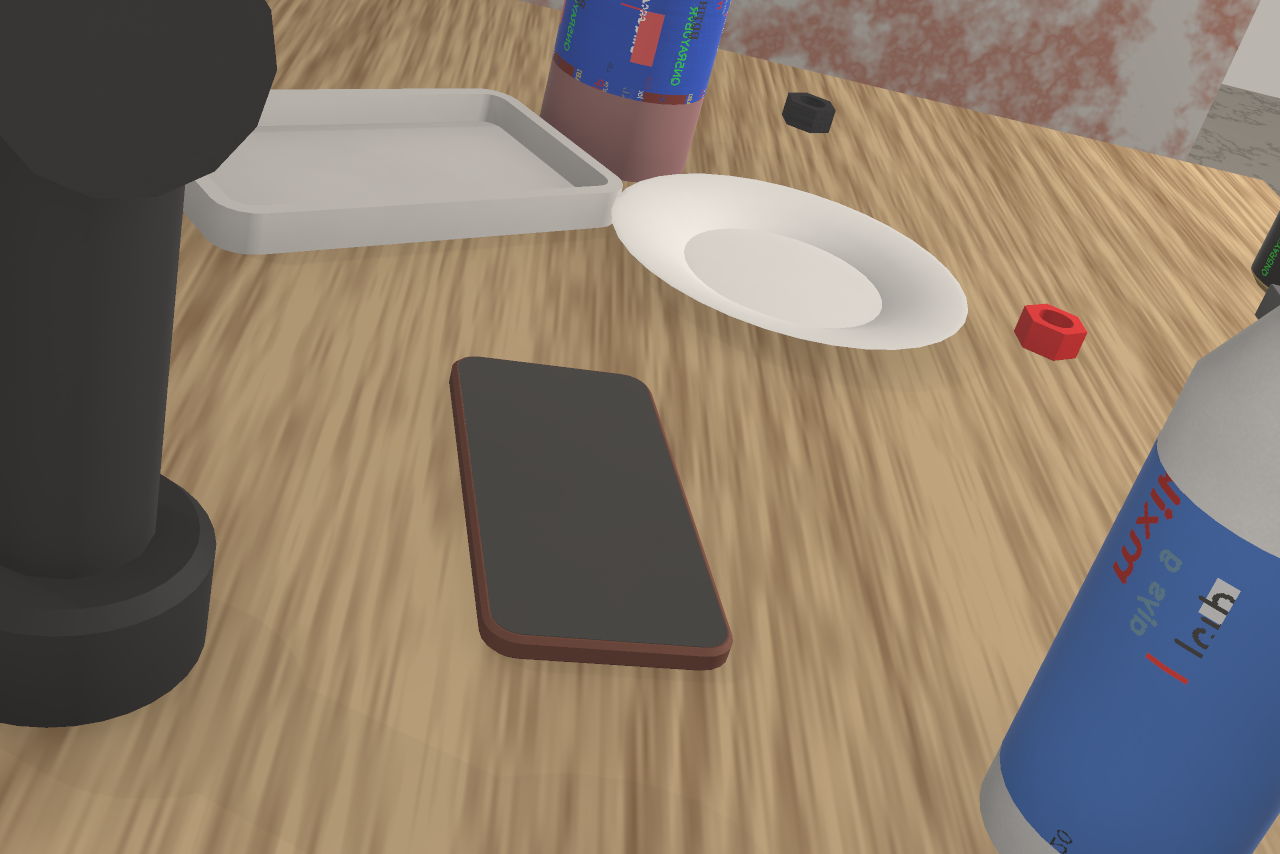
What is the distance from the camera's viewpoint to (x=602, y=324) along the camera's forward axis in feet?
1.836

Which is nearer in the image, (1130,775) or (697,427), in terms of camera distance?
(1130,775)

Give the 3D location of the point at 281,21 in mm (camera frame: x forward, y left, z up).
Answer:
(762, 189, 214)

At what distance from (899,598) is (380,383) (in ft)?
0.605

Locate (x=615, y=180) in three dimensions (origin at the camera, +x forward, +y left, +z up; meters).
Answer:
(0.642, 0.011, 0.109)

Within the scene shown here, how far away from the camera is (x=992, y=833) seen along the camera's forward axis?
0.371m

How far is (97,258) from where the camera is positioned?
0.280 metres

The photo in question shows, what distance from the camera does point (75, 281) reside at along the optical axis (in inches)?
11.05

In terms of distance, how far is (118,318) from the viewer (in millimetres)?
290

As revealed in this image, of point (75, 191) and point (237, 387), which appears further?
point (237, 387)

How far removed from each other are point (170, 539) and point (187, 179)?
10.2cm

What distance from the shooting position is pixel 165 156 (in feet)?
0.874

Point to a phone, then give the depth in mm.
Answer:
(579, 521), 431 mm

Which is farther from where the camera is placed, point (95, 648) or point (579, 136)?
point (579, 136)

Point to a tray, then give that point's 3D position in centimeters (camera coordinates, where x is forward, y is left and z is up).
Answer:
(392, 163), at (63.3, 10.8, 11.5)

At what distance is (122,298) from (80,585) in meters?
0.071

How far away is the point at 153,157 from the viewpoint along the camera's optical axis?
265 millimetres

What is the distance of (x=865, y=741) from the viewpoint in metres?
0.392

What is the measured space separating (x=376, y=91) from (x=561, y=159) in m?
0.090
